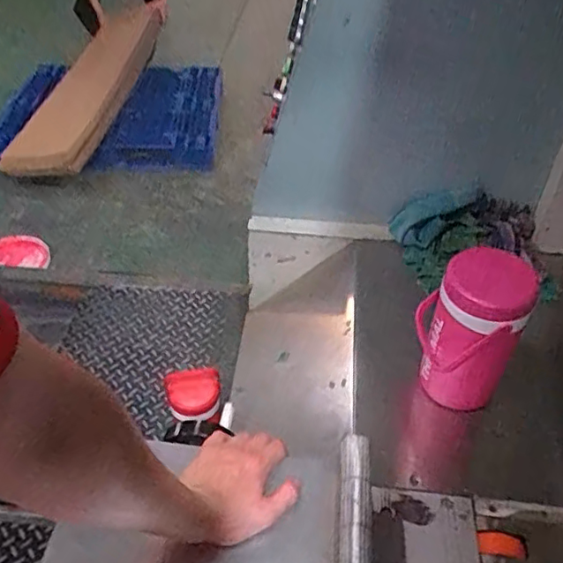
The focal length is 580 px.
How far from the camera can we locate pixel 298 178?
59.94 inches

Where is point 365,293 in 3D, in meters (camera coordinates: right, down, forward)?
(0.168, 0.024, 1.161)

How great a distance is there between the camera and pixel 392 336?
1.084 meters

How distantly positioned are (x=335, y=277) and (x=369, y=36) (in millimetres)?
472

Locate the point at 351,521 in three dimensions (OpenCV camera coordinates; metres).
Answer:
(0.071, 0.244, 0.590)

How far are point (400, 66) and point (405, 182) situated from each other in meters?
0.304

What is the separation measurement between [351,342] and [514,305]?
366 millimetres

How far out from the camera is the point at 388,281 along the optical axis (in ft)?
3.874

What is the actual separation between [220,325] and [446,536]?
48.94 inches

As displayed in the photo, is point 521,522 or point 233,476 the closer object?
point 233,476

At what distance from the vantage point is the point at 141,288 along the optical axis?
6.972 feet

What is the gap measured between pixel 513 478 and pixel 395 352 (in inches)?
12.44

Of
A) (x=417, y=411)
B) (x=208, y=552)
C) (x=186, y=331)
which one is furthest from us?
(x=186, y=331)

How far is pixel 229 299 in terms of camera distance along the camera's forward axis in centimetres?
206.7

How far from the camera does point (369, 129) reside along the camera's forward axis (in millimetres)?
1235

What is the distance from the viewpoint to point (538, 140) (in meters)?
0.952

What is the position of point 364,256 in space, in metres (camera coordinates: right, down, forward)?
(0.176, -0.053, 1.231)

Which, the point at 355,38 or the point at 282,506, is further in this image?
the point at 355,38

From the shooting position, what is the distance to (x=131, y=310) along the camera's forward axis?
200.3cm

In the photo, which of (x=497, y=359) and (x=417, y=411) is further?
(x=417, y=411)

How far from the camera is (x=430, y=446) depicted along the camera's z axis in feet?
3.500

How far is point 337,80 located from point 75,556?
0.996 metres

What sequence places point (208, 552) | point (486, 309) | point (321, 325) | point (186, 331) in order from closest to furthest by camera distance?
point (208, 552) < point (486, 309) < point (321, 325) < point (186, 331)
